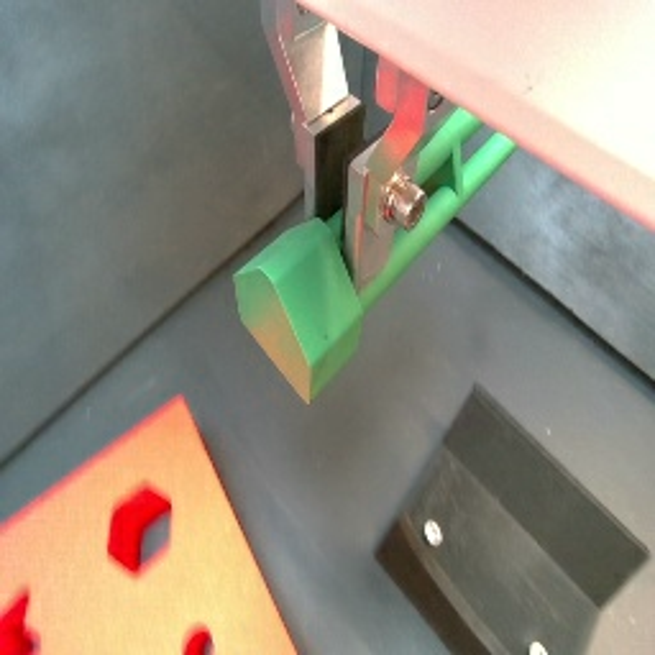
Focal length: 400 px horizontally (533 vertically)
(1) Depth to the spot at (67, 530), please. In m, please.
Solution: 0.211 m, roughly.
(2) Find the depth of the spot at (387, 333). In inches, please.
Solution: Maybe 12.9 in.
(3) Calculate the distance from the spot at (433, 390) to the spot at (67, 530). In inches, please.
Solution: roughly 9.7 in
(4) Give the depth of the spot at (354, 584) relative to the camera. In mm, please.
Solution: Looks like 252 mm.
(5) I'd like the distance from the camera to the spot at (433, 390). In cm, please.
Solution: It's roughly 30.9 cm from the lens.
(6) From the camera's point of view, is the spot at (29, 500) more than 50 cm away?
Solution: nope
